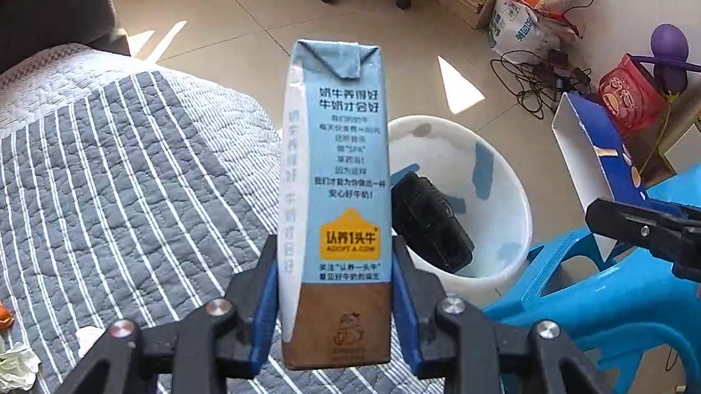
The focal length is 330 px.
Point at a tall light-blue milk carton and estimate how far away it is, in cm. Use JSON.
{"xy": [337, 190], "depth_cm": 10.2}
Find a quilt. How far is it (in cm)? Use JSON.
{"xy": [109, 174], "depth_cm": 25.9}
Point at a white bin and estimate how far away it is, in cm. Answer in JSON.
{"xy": [502, 202], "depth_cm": 32.8}
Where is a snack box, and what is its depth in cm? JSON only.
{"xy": [597, 143], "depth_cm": 13.7}
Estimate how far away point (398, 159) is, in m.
0.35
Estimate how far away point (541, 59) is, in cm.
108.5
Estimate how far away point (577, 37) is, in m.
0.98
